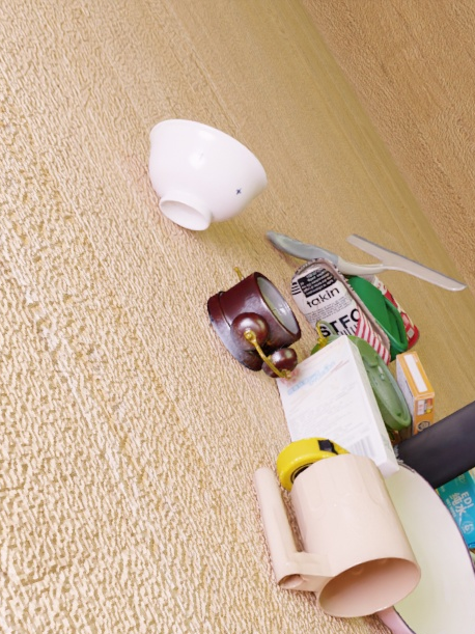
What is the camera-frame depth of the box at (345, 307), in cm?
116.8
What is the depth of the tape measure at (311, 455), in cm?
80.1
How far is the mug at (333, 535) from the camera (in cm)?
75.0
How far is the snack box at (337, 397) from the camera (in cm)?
87.4
